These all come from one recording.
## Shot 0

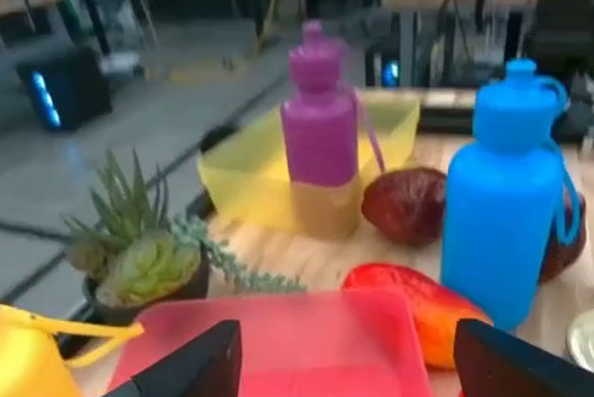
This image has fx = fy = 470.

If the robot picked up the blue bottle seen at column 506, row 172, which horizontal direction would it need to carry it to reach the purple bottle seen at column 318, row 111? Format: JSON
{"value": "left"}
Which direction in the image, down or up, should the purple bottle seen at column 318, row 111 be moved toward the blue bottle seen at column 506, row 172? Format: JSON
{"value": "down"}
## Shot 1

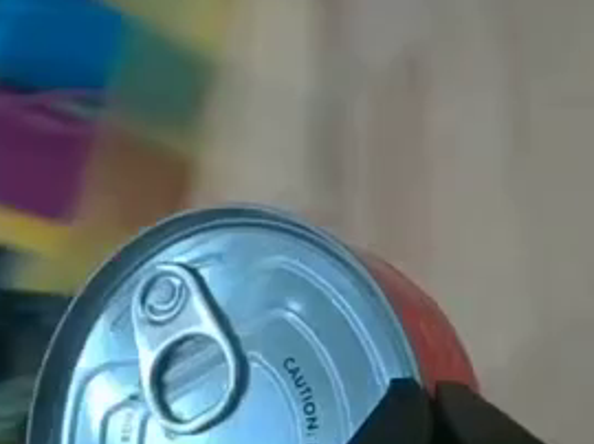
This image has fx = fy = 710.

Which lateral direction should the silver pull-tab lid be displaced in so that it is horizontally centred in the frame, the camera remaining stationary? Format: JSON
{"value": "right"}
